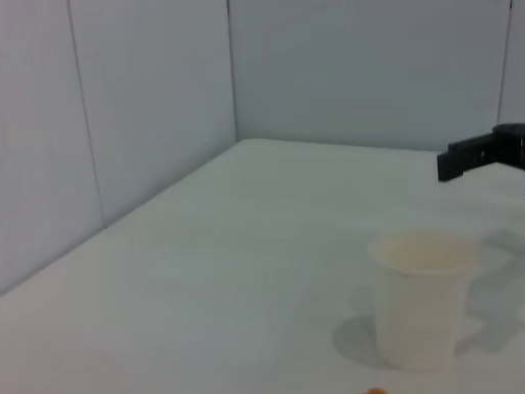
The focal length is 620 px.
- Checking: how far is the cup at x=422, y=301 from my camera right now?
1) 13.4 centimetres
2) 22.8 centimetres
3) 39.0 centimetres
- 3)
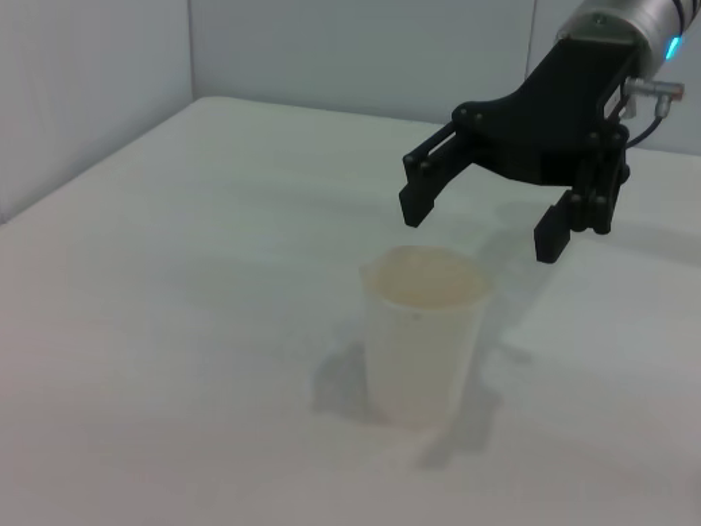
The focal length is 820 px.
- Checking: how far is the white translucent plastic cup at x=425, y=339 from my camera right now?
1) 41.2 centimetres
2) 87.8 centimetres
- 1)
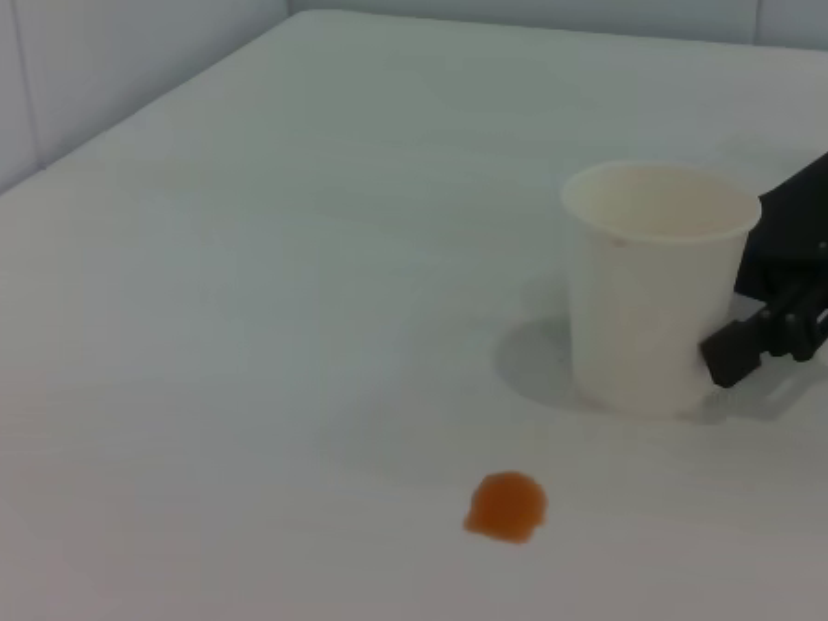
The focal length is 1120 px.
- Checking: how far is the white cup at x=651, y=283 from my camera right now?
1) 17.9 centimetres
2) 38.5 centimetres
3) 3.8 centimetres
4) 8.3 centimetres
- 2)
